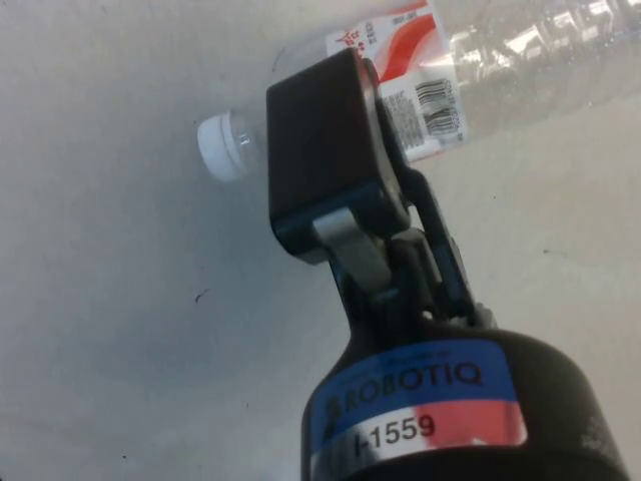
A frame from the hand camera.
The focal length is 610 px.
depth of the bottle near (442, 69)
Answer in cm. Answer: 24.4 centimeters or so.
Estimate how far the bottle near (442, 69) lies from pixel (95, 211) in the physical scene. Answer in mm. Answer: About 219 millimeters apart.
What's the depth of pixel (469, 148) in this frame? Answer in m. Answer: I'd say 0.336 meters.
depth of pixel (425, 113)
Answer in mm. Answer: Close to 256 millimeters.
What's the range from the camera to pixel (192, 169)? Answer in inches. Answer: The depth is 13.4 inches.
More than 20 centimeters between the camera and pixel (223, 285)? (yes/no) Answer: yes
